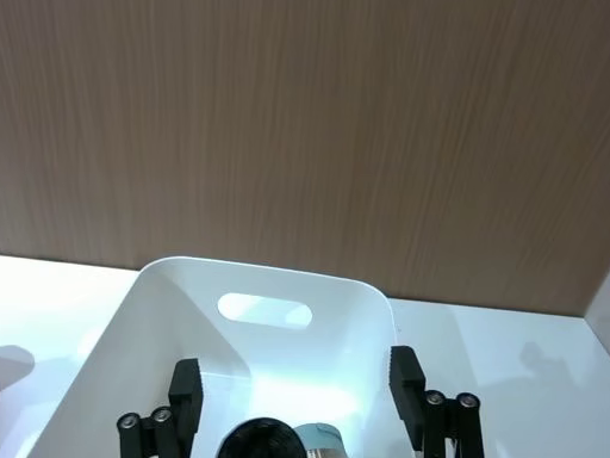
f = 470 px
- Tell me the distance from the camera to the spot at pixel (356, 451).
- The camera is 14.7 in from the spot at pixel (356, 451).
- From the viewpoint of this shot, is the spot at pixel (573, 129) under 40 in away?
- yes
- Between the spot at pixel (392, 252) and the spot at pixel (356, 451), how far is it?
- 8.4 in
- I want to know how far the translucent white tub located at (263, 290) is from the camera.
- About 15.1 in.
